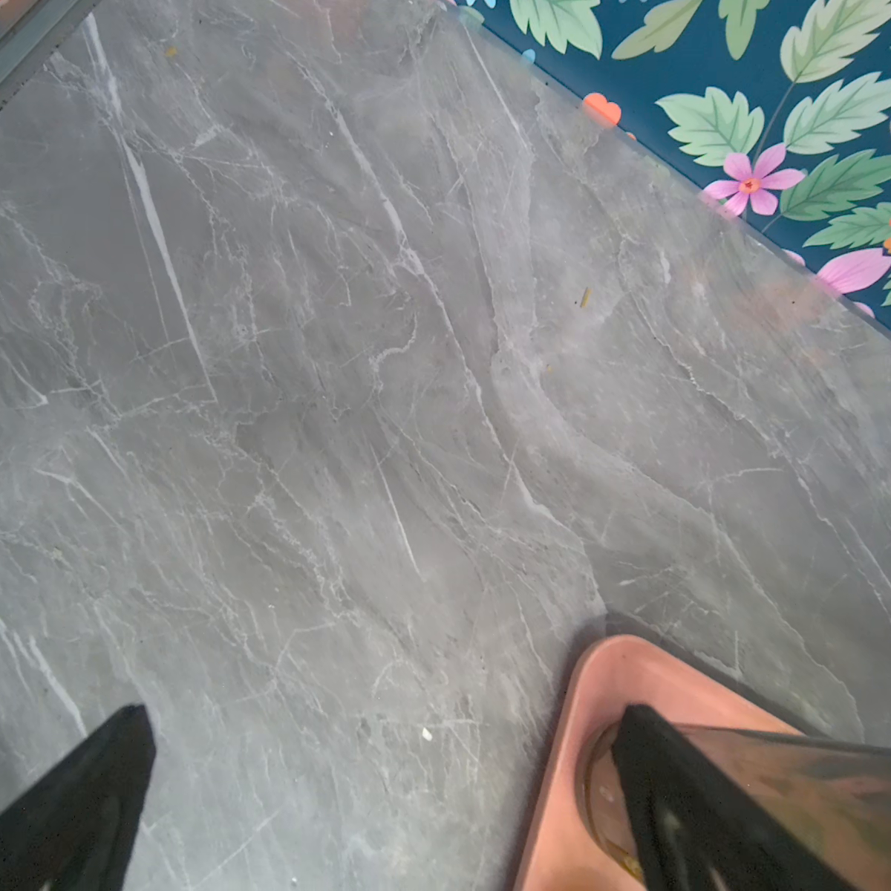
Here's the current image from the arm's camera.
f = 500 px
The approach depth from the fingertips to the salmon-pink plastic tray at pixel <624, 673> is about 12.3 cm.
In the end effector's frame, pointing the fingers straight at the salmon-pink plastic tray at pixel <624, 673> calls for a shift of 12.1 cm right and 13.0 cm down.
